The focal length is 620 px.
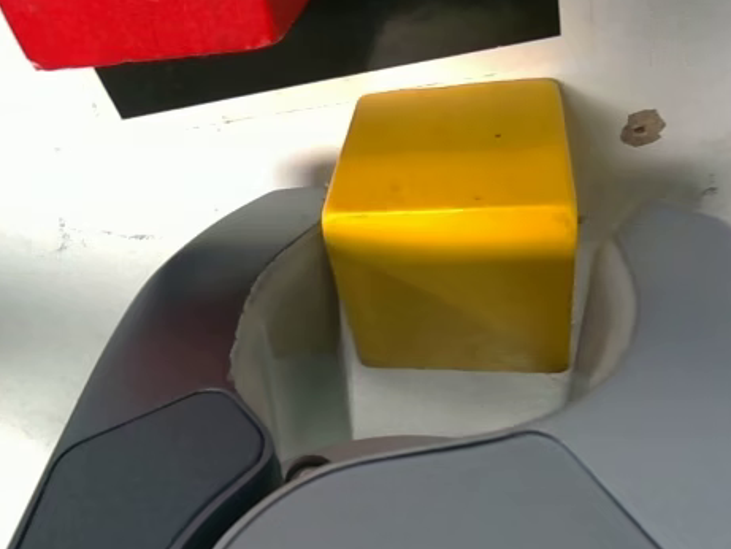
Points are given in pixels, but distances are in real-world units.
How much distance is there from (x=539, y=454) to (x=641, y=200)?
91mm

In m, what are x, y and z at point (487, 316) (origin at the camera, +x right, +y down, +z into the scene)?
(0.021, 0.007, 0.107)

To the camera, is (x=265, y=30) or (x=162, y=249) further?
(x=162, y=249)

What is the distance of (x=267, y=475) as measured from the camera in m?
0.067

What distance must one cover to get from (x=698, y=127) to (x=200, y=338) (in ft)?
0.336

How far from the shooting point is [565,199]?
0.093 m

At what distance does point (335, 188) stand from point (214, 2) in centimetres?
3.6

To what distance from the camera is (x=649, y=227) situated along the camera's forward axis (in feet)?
0.317

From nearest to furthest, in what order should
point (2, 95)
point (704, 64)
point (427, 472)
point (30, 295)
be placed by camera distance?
point (427, 472) → point (704, 64) → point (2, 95) → point (30, 295)

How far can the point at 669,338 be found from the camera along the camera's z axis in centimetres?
7.5

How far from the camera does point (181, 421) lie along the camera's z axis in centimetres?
7.1

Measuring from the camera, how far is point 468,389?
0.613 feet

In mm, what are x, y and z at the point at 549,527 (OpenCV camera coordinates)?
(16, 22, 56)

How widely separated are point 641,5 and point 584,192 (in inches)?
1.59

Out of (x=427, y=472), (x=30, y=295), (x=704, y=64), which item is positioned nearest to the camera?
(x=427, y=472)

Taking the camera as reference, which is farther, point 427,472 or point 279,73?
point 279,73

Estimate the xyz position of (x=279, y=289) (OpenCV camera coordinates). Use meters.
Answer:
(-0.013, 0.002, 0.095)

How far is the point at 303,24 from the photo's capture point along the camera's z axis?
0.119 metres

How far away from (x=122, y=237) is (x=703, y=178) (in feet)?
0.468

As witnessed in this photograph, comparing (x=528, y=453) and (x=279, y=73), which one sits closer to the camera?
(x=528, y=453)

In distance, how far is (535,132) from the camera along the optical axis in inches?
4.11

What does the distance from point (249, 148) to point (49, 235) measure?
7.4 cm

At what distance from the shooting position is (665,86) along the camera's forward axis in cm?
11.7
